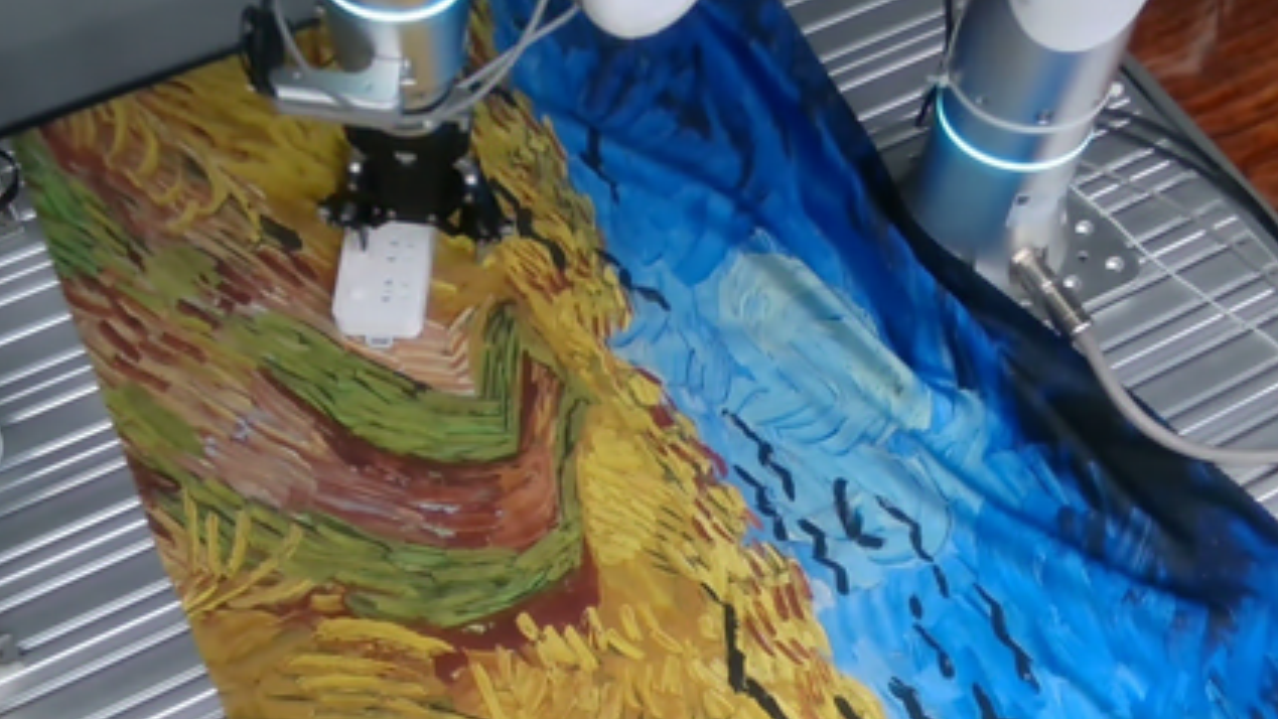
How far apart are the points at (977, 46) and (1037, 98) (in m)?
0.06
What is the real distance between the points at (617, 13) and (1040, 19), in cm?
30.1
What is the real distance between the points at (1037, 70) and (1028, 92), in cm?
2.1
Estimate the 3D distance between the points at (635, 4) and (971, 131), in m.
0.33
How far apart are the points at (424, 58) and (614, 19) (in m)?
0.15
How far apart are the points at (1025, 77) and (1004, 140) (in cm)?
6.6
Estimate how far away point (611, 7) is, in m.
0.86
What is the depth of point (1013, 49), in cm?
98.9
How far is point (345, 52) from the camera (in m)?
0.96
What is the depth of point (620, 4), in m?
0.86
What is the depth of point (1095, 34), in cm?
96.4
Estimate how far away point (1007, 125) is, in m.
1.05
